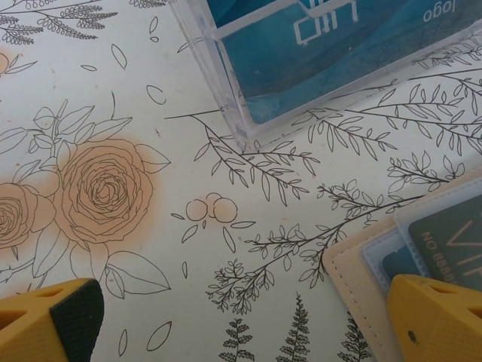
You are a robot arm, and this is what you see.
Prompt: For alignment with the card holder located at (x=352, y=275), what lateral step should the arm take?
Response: Right: 3.7 cm.

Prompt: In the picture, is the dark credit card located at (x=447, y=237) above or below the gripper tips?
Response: Above.

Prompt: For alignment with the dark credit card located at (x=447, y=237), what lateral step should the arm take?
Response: Right: 6.8 cm.

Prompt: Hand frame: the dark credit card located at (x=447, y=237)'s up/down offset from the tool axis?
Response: Up: 1.3 cm.

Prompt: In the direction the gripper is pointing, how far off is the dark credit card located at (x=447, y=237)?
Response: 1.1 cm.

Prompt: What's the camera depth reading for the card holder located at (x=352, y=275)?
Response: 10.2 cm.

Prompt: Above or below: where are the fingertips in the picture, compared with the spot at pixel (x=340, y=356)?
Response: Above.

